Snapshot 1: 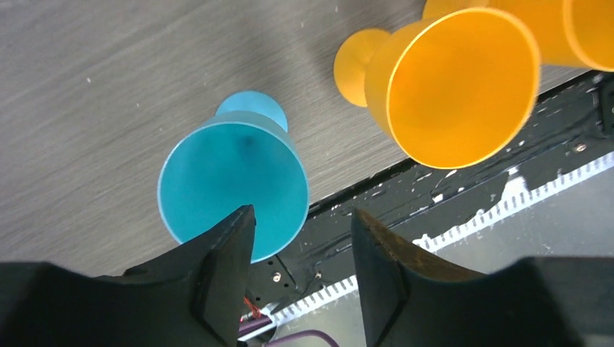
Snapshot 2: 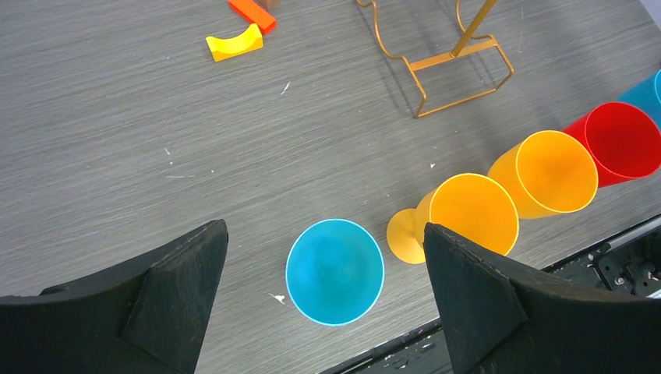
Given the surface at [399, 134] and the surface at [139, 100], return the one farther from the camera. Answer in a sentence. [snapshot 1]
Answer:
My answer is the surface at [139, 100].
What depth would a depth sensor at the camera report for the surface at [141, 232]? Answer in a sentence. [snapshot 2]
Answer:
I'd estimate 423 millimetres.
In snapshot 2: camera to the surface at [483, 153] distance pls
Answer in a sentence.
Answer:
I'd estimate 500 millimetres.
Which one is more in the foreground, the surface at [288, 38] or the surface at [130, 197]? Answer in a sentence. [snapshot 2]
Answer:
The surface at [130, 197] is closer to the camera.
